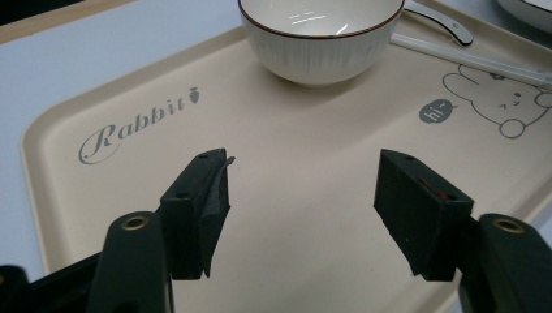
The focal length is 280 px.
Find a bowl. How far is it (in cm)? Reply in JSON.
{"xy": [309, 46], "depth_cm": 23.7}
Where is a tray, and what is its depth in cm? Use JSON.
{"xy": [309, 168], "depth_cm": 24.4}
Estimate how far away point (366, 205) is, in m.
0.223
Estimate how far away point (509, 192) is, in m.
0.219
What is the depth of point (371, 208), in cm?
22.1
